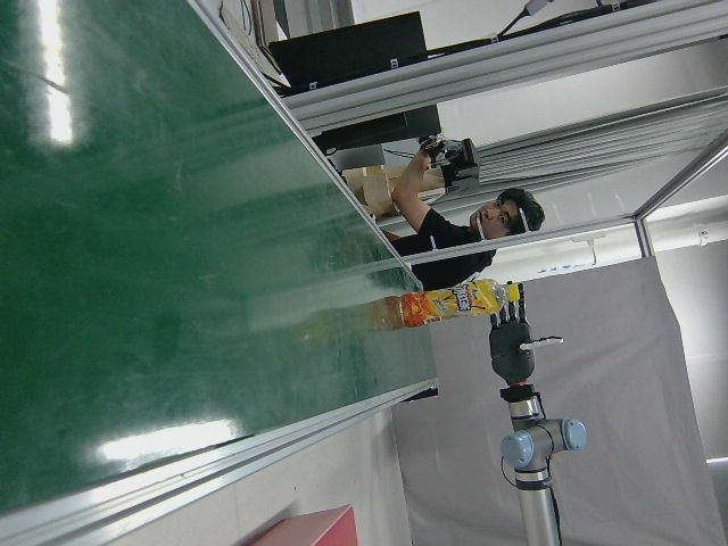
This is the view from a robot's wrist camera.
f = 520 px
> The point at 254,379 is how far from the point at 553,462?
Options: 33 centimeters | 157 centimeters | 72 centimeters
157 centimeters
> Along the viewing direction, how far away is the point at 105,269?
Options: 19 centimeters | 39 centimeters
19 centimeters
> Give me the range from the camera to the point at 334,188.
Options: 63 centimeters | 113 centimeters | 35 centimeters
63 centimeters
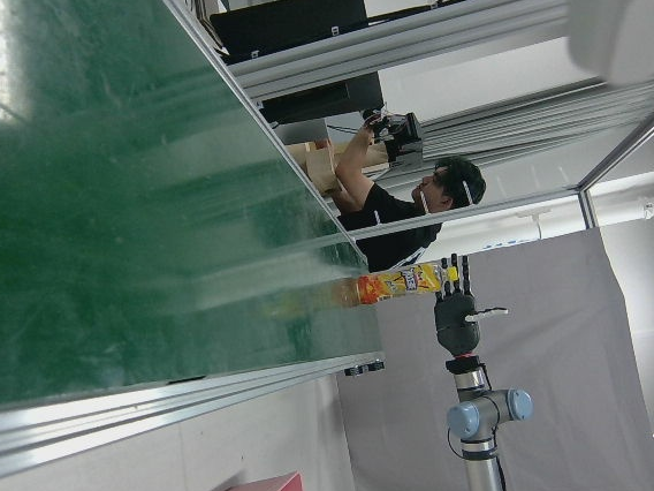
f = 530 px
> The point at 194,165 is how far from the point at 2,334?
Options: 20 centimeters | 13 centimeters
20 centimeters
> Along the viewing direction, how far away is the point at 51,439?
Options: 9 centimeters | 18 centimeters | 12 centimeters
18 centimeters
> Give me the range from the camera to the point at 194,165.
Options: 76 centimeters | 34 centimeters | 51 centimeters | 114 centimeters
34 centimeters
